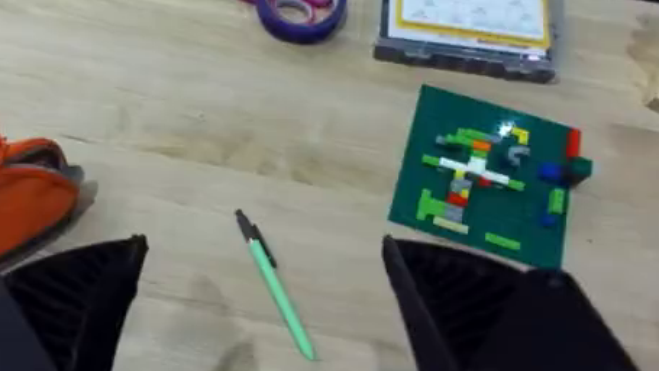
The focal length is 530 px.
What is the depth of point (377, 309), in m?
0.464
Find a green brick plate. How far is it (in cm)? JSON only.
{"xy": [491, 186], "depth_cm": 50.5}
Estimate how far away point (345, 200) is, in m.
0.504
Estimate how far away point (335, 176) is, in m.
0.513
